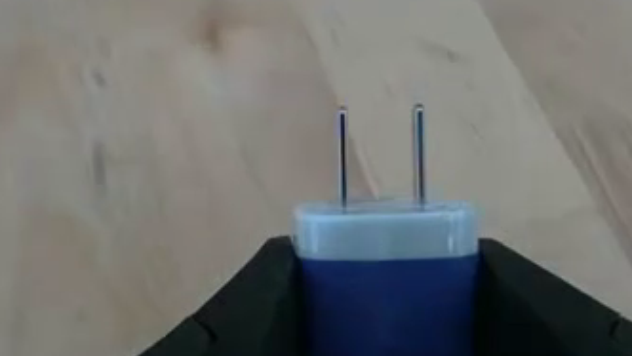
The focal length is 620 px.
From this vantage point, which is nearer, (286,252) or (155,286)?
(286,252)

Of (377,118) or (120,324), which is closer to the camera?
(120,324)

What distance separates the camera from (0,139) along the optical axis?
0.509 feet

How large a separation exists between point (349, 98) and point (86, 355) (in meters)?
0.083

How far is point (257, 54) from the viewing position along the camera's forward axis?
163 millimetres

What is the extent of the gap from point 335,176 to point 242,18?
0.056m

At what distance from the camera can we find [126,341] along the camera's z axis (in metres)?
0.129

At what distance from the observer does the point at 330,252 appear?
9.1 centimetres

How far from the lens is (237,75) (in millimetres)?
160

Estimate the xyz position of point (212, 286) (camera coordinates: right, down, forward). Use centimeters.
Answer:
(-2.2, 2.3, 13.3)

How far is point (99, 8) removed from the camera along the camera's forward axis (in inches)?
6.86

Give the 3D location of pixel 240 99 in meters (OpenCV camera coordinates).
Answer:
(-0.019, -0.020, 0.156)

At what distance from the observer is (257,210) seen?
0.463 ft

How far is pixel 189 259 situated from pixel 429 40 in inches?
3.26

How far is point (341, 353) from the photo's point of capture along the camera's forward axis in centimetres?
9.1

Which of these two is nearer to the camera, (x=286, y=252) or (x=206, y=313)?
(x=206, y=313)

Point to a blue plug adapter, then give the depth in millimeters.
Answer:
(389, 316), 90 millimeters
